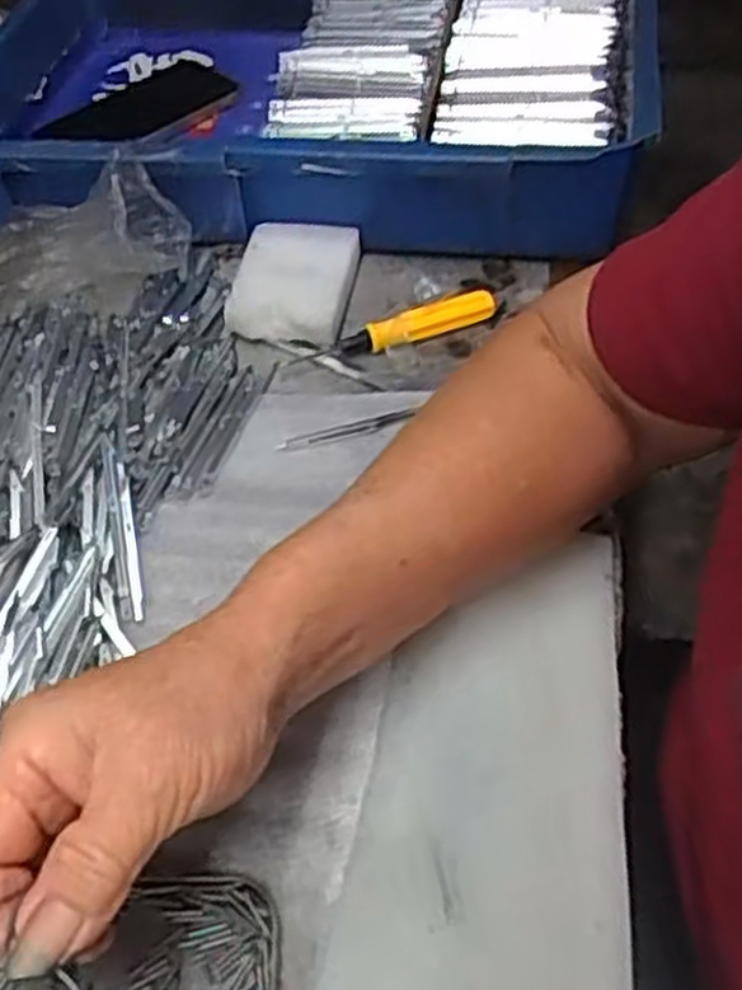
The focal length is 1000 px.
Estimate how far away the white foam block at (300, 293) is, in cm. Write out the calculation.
Opposite edges: (230, 287), (353, 287)
True span parallel to the image plane ≈ 6.8 cm
Span in the image = 353 − 230 = 123 px
Depth = focal length × true span ÷ span in the image = 1000 × 6.8 ÷ 123 = 55.3 cm
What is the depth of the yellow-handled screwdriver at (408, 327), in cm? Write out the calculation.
Opposite edges: (312, 355), (498, 299)
True span parallel to the image plane ≈ 10.2 cm
Span in the image = √((498 − 312)² + (355 − 299)²) = 194 px
Depth = focal length × true span ÷ span in the image = 1000 × 10.2 ÷ 194 = 52.6 cm
